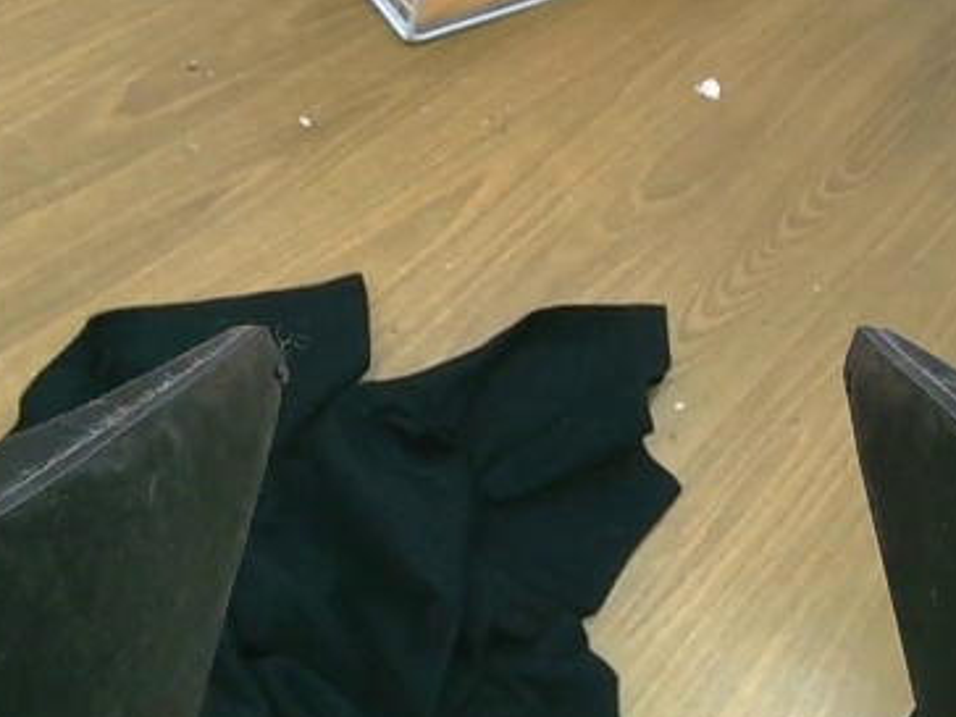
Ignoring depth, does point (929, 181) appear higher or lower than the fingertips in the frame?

In the frame, point (929, 181) appears higher than the fingertips.

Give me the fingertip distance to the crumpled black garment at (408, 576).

Around 0.267 metres, I'd say.

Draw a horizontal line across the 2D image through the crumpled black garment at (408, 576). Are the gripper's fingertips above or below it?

In the 2D image, the gripper's fingertips are above the crumpled black garment at (408, 576).

